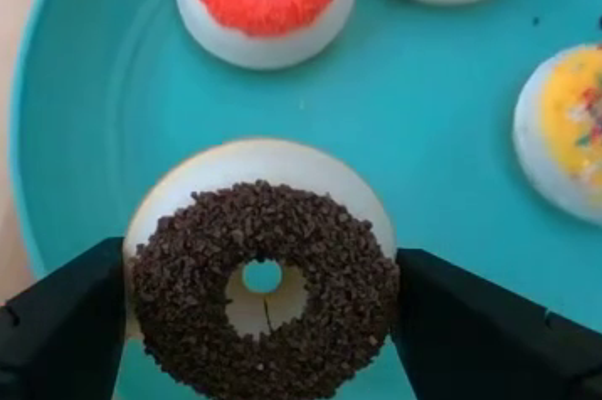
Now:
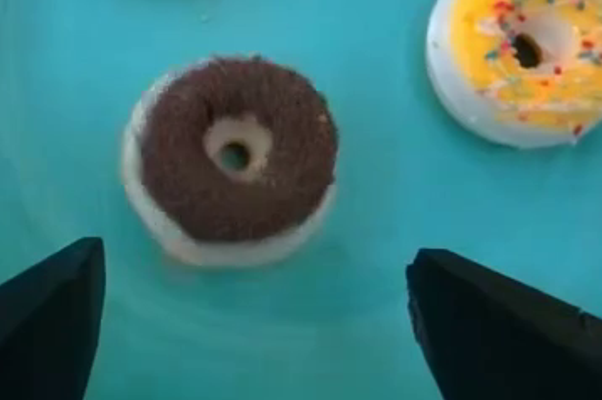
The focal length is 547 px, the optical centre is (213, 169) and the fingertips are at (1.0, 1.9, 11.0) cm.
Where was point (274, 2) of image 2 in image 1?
[365, 91]
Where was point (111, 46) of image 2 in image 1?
[219, 134]
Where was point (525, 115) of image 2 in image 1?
out of view
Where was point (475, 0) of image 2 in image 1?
[562, 89]
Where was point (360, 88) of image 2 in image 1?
[450, 171]
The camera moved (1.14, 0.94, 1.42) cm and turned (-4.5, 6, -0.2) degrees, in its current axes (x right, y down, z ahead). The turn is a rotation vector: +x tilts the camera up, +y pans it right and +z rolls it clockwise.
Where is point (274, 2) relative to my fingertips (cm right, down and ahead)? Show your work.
Same point in image 1: (365, 91)
Lens distortion: small
Without the rotation = (365, 91) rotated by (4.5, -6, 0.2) degrees = (307, 49)
Parallax in y = 49 - 2 = 47 px
Pixels from centre = 49 - 169 = -120 px
Depth = (focal length · move down - pixels from centre · move ahead) / parallax = (547 · 0.94 - (-120) · 1.42) / 47 = (514.18 - (-170.4)) / 47 = 684.58 / 47 = 14.6 cm
Right of the camera = (x - centre x) · depth / focal length = (274 - 213) · 14.6 / 547 = 1.6 cm
Down from the camera = (y - centre y) · depth / focal length = (2 - 169) · 14.6 / 547 = -4.5 cm
From the fingertips = (right, down, depth) - fingertips = (1.6, -4.5, 14.6) - (1.0, 1.9, 11.0) = (0.6, -6.4, 3.6) cm
If I closed now, would that point be between the fingertips? no
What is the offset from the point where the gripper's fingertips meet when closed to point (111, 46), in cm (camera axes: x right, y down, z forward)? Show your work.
Same point in image 1: (219, 134)
Lens distortion: small
Without the rotation = (219, 134) rotated by (4.5, -6, 0.2) degrees = (162, 90)
Parallax in x = 162 - 111 = 51 px
Pixels from centre = 162 - 213 = -51 px
Depth = (focal length · move right - pixels from centre · move ahead) / parallax = (547 · 1.14 - (-51) · 1.42) / 51 = (623.58 - (-72.42)) / 51 = 696 / 51 = 13.6 cm
Right of the camera = (x - centre x) · depth / focal length = (111 - 213) · 13.6 / 547 = -2.5 cm
Down from the camera = (y - centre y) · depth / focal length = (46 - 169) · 13.6 / 547 = -3.1 cm
From the fingertips = (right, down, depth) - fingertips = (-2.5, -3.1, 13.6) - (1.0, 1.9, 11.0) = (-3.5, -5.0, 2.6) cm
If I closed now, would that point be between the fingertips? no
